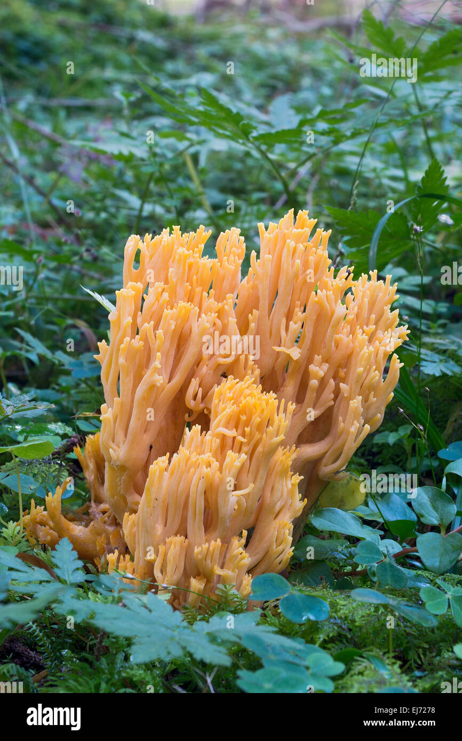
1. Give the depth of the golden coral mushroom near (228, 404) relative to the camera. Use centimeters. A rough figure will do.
27 centimeters
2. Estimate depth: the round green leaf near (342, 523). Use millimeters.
287 millimeters
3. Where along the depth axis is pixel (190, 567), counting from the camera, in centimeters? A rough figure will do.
27 centimeters
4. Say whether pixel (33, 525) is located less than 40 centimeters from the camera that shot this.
yes
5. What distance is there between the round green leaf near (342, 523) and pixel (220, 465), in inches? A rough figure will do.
2 inches
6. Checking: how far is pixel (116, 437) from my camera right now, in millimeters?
288 millimeters
